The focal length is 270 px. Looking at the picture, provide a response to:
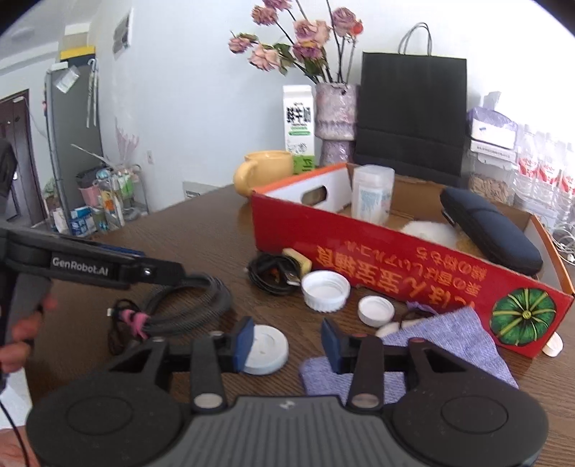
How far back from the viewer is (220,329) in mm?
207

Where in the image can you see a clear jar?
[372,195]

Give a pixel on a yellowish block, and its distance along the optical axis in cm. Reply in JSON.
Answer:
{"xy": [298, 259], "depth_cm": 25.6}

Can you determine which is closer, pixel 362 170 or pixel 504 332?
pixel 504 332

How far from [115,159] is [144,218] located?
80.44 inches

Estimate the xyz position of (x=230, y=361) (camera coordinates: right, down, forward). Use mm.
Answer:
(-20, 36, 88)

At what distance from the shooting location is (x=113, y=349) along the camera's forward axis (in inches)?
7.12

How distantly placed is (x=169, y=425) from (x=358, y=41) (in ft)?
2.693

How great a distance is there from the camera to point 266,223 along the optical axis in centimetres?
28.6

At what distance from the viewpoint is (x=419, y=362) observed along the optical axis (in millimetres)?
71

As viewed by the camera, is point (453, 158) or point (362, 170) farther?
point (453, 158)

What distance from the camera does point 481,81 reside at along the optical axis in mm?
398

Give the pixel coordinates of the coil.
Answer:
(193, 305)

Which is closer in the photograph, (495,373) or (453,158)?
(495,373)

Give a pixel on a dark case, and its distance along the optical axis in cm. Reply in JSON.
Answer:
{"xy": [488, 234], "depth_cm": 18.0}

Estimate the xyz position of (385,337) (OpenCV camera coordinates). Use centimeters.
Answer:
(6.9, 5.5, 17.5)

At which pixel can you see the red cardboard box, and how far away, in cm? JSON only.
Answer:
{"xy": [359, 255], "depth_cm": 22.8}

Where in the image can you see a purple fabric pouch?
(449, 345)

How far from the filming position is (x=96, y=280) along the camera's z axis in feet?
0.381

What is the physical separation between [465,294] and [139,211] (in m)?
1.942

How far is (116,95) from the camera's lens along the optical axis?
1460 millimetres

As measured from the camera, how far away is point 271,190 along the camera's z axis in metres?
0.302

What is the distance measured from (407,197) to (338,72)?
366 mm
